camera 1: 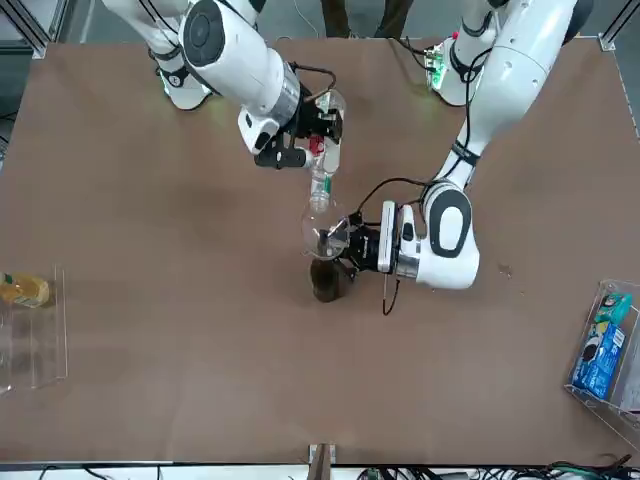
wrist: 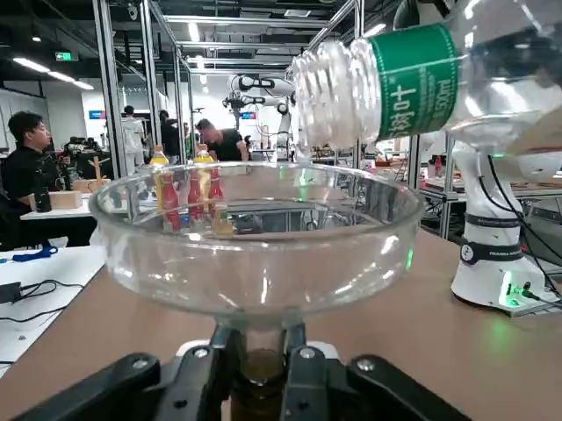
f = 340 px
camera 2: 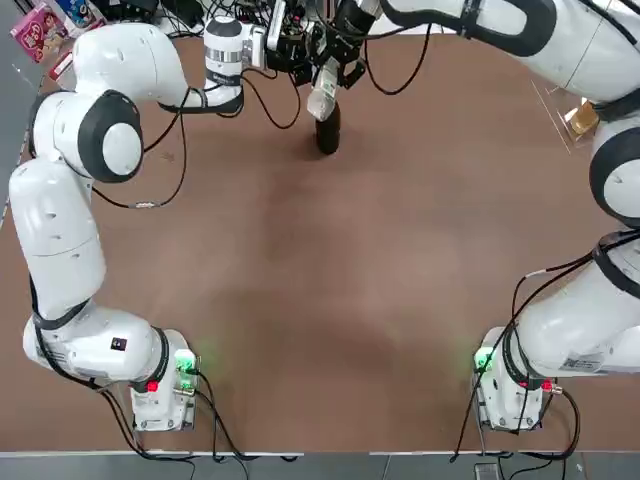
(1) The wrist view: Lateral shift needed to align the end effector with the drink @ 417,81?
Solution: 3.2 inches right.
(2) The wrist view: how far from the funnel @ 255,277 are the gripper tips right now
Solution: 2.7 inches.
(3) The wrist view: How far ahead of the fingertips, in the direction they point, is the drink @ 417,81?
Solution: 1.9 inches.
